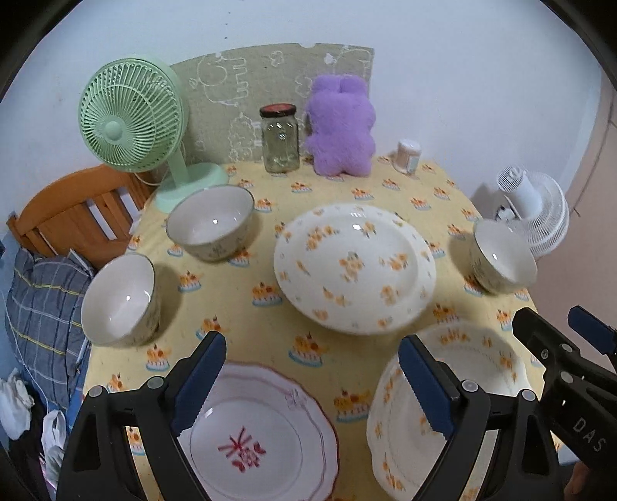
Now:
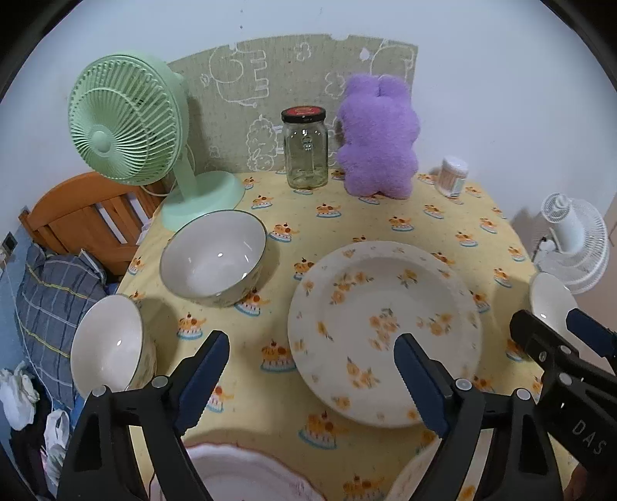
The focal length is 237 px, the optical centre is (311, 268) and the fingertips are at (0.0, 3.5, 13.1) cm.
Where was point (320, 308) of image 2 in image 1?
[298, 252]
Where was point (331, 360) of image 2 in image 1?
[310, 288]
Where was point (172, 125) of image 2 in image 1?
[175, 117]
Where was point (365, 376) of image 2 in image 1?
[339, 300]
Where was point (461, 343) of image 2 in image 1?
[417, 273]
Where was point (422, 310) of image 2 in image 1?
[383, 253]
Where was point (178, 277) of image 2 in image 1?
[181, 237]
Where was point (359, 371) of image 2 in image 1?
[334, 297]
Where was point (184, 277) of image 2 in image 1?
[186, 235]
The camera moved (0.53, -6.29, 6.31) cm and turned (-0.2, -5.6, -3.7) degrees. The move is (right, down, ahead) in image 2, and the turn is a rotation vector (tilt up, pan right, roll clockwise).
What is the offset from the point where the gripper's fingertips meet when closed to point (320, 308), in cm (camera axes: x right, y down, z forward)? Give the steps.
Match in image 1: (298, 252)
Lens distortion: small
Without the rotation = (298, 252) rotated by (0.2, 5.6, 3.7) degrees = (322, 251)
Disparity in y = 251 − 308 = -57 px
Pixels from centre = 251 − 268 = -17 px
Depth = (focal length × move down − pixels from centre × move ahead) / disparity = (237 × (-6.29) − (-17) × 6.31) / (-57) = (-1490.73 − (-107.27)) / (-57) = -1383.46 / (-57) = 24.3 cm
Right of the camera = (x − centre x) × depth / focal length = (320 − 311) × 24.3 / 237 = 0.9 cm
Down from the camera = (y − centre y) × depth / focal length = (308 − 268) × 24.3 / 237 = 4.1 cm
Offset = (right, down, depth) − fingertips = (0.9, 4.1, 24.3) − (0.0, 3.5, 13.1) = (0.9, 0.6, 11.2) cm
Between the fingers? no
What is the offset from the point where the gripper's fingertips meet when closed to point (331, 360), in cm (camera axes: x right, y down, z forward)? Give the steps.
Match in image 1: (310, 288)
Lens distortion: too large to triangulate
Estimated depth ≈ 20.3 cm
Right of the camera ≈ 1.8 cm
Down from the camera ≈ 8.3 cm
Offset = (right, down, depth) − fingertips = (1.8, 8.3, 20.3) − (0.0, 3.5, 13.1) = (1.8, 4.8, 7.2) cm
Between the fingers? no
